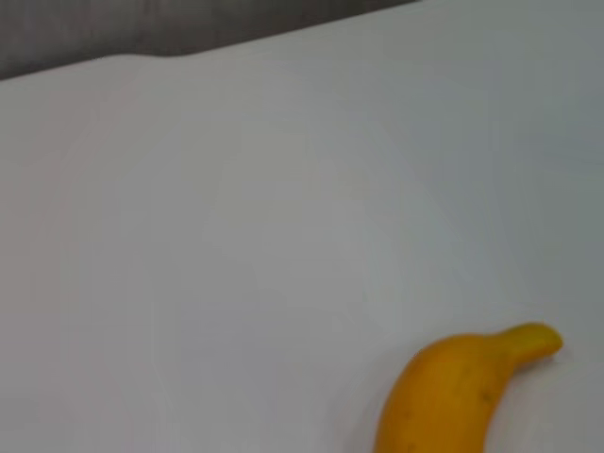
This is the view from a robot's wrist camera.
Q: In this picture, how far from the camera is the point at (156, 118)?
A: about 39.0 cm
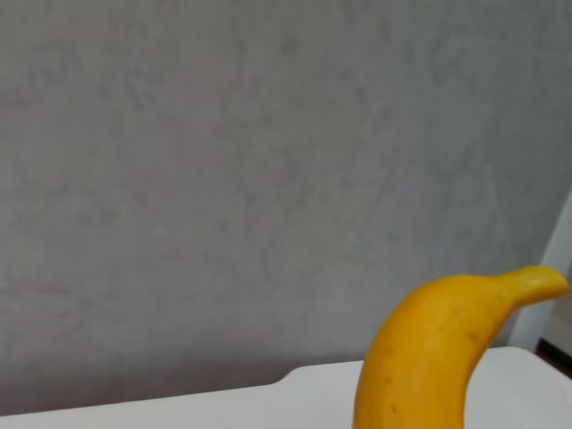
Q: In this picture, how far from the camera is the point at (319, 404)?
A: about 56.2 cm
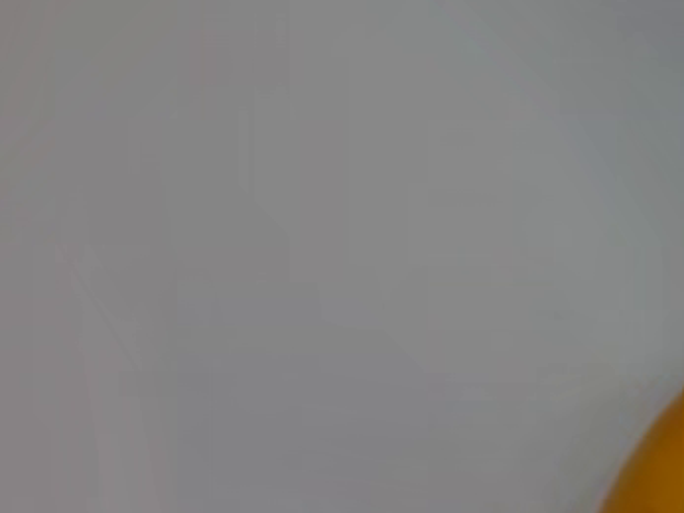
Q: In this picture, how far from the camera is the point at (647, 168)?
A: about 28.1 cm
